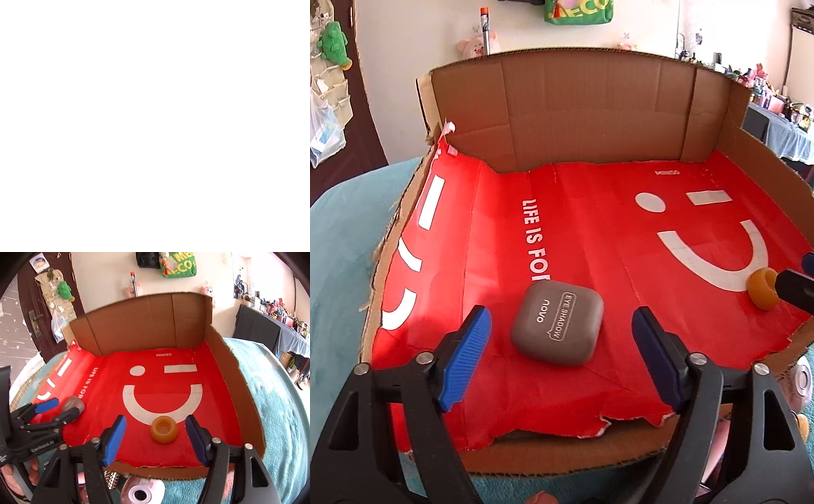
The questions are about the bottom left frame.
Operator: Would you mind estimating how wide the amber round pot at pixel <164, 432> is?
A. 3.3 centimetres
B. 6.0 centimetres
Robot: A.
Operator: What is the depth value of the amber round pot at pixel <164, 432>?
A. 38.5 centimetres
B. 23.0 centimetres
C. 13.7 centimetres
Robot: C.
